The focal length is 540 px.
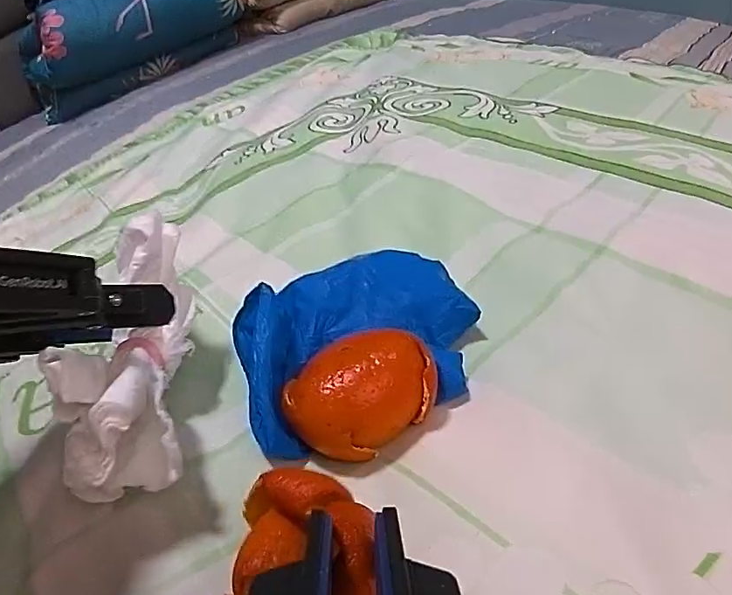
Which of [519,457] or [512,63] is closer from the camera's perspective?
[519,457]

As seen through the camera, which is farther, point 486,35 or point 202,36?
point 202,36

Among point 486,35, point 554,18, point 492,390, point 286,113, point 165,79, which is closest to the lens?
point 492,390

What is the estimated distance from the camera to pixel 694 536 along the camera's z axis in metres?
0.135

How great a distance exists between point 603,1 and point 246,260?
1.553 metres

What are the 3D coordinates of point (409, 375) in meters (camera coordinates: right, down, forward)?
(0.016, 0.029, 0.198)

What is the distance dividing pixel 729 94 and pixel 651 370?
42.7 cm

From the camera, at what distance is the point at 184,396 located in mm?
239

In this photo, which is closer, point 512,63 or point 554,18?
point 512,63

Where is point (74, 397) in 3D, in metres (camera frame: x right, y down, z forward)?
(-0.109, 0.034, 0.178)

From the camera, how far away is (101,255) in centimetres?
40.6

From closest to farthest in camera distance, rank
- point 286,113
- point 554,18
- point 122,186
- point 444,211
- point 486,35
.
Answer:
point 444,211 < point 122,186 < point 286,113 < point 486,35 < point 554,18

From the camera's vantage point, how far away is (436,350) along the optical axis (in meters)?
0.222

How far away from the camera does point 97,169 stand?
0.627 meters

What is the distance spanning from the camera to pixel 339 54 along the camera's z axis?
30.55 inches

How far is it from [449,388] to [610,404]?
0.216ft

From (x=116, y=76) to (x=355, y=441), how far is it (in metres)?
1.436

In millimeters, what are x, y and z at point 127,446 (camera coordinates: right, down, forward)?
(-90, 53, 182)

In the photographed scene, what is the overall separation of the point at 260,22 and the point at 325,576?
5.764ft

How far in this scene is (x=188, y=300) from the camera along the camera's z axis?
0.240 metres

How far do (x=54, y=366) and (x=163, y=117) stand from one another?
0.863 meters

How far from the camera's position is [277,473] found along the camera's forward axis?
0.137 meters

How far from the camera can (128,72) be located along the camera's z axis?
128.3cm
